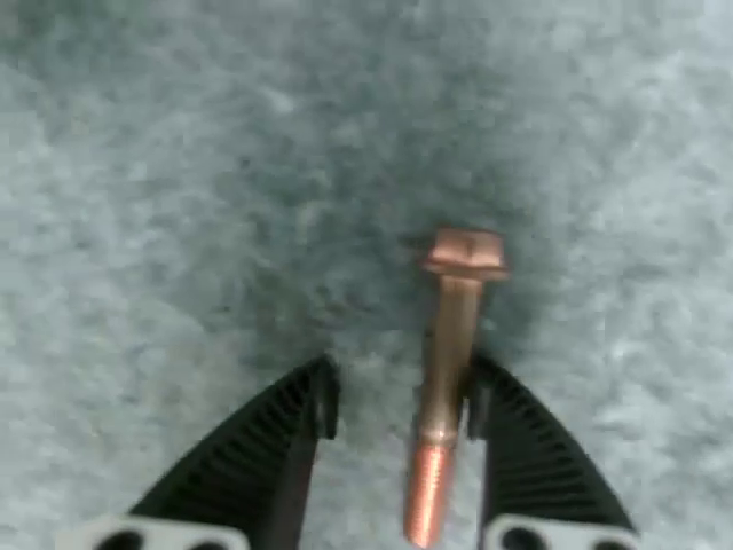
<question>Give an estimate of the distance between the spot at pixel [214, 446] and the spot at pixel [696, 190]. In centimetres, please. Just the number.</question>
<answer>11.1</answer>
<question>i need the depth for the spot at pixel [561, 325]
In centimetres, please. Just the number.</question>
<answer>11.7</answer>
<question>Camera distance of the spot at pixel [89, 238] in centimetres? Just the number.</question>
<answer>11.5</answer>
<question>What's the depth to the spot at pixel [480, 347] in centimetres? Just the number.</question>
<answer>11.8</answer>
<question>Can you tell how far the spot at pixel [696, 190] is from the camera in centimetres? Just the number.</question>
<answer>11.2</answer>
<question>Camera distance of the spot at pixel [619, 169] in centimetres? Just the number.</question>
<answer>11.2</answer>
